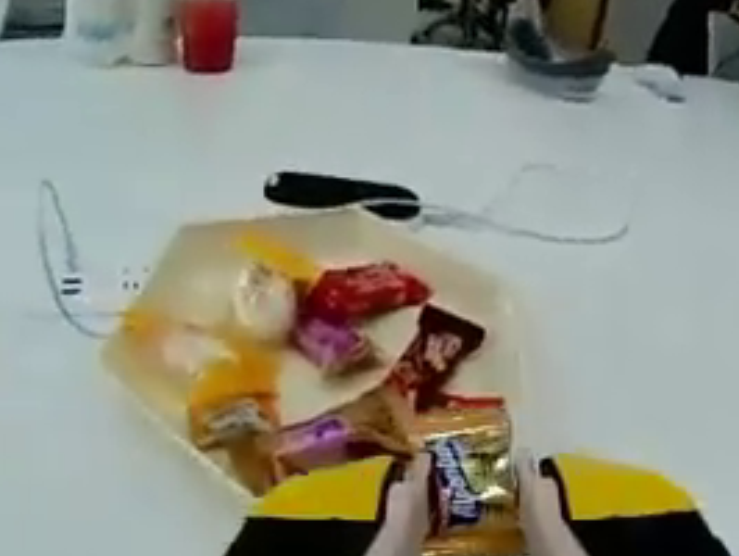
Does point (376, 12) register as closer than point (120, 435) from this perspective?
No

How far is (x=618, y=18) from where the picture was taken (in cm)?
398.3

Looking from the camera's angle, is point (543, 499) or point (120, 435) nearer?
point (543, 499)

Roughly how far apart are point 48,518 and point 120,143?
36.8cm

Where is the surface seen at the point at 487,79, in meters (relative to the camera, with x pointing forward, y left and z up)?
(0.795, -0.167, 0.284)

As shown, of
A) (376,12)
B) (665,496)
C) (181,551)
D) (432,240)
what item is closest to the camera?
(665,496)

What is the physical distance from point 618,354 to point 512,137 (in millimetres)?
347

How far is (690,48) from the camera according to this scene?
1208 millimetres

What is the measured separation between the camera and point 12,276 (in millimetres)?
327

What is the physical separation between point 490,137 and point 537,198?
138mm

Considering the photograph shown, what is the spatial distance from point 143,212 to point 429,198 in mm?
228

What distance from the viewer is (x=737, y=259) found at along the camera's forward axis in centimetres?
44.8

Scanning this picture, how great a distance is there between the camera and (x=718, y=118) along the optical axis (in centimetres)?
84.5

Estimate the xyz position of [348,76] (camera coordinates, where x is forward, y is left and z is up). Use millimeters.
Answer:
(720, 31, 255)

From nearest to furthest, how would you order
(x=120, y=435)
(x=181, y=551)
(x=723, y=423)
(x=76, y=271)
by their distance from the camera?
(x=181, y=551) → (x=120, y=435) → (x=723, y=423) → (x=76, y=271)

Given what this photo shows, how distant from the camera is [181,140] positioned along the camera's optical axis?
0.509m

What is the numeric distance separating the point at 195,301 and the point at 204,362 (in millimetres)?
52

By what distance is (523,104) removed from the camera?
72.1 cm

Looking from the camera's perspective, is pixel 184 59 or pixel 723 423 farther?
pixel 184 59

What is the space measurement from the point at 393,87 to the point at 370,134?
165 mm

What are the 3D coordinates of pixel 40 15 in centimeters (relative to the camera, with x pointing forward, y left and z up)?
(154.0, 109.9, 77.5)

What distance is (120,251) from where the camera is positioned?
365 mm

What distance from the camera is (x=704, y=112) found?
0.855 m
